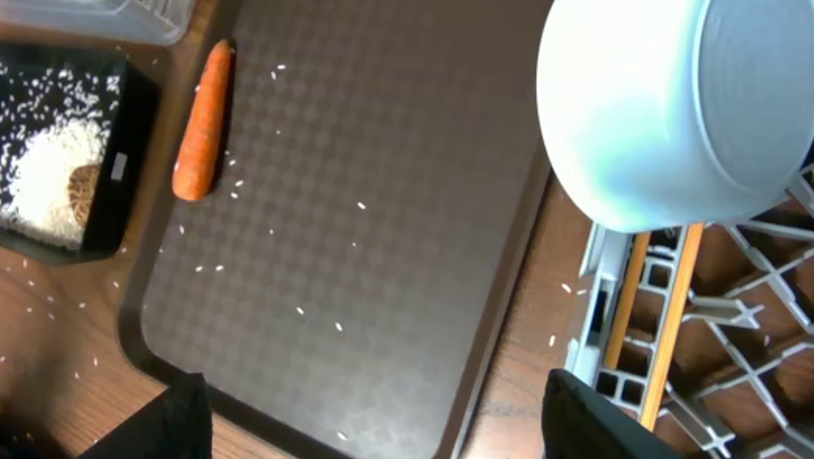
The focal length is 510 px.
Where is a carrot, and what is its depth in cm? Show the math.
Location: (201, 139)
Edge pixels: (187, 200), (226, 41)
Span in pixels = sqrt((226 - 187)^2 + (200 - 41)^2) = 164 px
Actual span: about 13.6 cm
Depth = focal length * actual span / span in pixels = 510 * 13.6 / 164 = 42.3 cm
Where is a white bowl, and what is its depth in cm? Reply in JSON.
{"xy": [683, 67], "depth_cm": 15.9}
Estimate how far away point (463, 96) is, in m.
0.351
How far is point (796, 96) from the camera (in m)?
0.181
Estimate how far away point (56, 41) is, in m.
0.506
